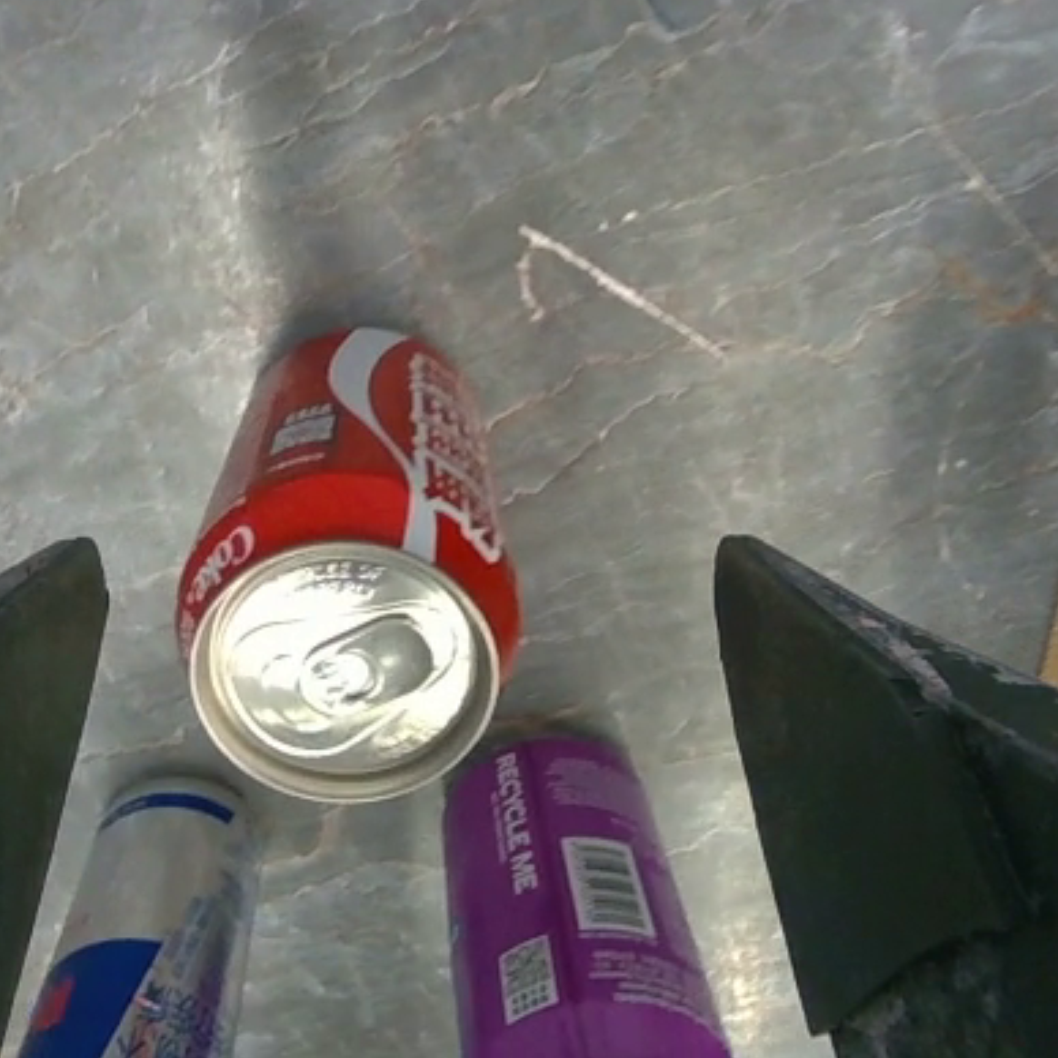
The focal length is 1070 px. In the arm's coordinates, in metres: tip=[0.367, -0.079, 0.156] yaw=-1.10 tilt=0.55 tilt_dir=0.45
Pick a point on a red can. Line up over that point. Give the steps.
Red can: at (353, 582)
Spot straight below the gripper: (400, 347)
Gap right in the picture ≈ -0.009 m
Gap up in the picture ≈ -0.019 m
Picture right, in the arm's axes = (cos(yaw), sin(yaw)) = (cos(-1.10), sin(-1.10)) = (0.454, -0.891)
Picture up, in the arm's axes = (-sin(yaw), cos(yaw)) = (0.891, 0.454)
Move = gap right * picture right + gap up * picture up = -0.009 * (0.454, -0.891) + (-0.019) * (0.891, 0.454) = (-0.021, -0.001) m
New position = tip + move = (0.367, -0.079) + (-0.021, -0.001) = (0.346, -0.080) m
Distance to move = sqrt((-0.021)^2 + (-0.001)^2) = 0.021 m
Lined up before the move (within 0.02 m)? 0.021 >= 0.02, so no
